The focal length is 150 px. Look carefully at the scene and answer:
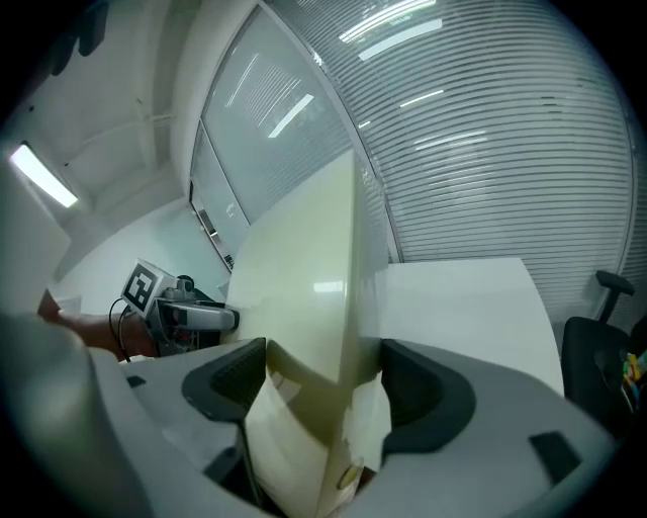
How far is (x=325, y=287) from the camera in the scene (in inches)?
3.60

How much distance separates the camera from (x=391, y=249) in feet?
2.00

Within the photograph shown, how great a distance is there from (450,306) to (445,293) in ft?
0.16

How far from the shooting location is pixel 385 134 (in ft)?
1.34

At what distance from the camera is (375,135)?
16.81 inches

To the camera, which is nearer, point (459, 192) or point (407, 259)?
point (459, 192)

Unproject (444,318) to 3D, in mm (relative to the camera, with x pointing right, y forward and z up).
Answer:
(279, 289, -132)

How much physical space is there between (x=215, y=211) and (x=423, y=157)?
6.548ft

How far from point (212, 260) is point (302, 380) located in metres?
3.17

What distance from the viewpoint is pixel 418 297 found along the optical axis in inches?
15.16

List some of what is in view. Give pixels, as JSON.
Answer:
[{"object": "blinds", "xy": [486, 141]}]

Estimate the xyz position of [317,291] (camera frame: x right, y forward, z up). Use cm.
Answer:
(-0.4, 9.4, -1.9)

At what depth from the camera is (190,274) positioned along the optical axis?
220.2 cm

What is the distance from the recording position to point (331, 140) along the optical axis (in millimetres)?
516

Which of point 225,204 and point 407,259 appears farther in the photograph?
point 225,204

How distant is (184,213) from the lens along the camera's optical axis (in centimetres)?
216.5

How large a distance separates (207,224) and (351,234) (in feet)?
10.68

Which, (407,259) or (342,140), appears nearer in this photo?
(342,140)
